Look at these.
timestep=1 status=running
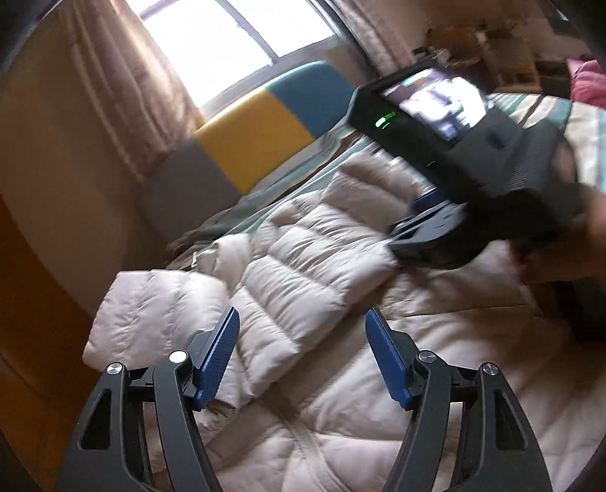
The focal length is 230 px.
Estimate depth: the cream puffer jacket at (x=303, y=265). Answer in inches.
~8.9 in.
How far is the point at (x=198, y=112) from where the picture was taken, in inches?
~34.4 in.
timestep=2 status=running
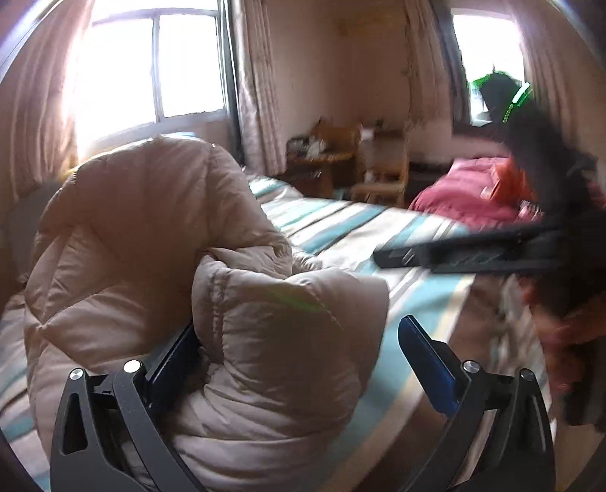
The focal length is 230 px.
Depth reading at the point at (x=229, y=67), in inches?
~44.5 in.
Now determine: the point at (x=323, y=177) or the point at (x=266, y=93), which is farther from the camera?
The point at (x=323, y=177).
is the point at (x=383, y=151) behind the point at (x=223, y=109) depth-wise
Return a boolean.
True
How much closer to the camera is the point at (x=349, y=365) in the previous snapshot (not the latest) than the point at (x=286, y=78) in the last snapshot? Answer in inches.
56.2 in.
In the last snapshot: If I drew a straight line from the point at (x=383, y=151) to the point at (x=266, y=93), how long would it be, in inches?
~40.6 in.
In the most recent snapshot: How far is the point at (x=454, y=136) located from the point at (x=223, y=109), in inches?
~82.3 in.
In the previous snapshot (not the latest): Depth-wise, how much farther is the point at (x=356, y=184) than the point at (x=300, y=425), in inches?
~4.9 in.
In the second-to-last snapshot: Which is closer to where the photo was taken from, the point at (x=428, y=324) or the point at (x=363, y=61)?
The point at (x=428, y=324).
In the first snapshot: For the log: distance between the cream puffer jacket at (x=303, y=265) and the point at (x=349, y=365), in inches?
~4.4 in.
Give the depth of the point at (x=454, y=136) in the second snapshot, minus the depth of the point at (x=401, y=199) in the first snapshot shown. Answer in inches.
60.2 in.
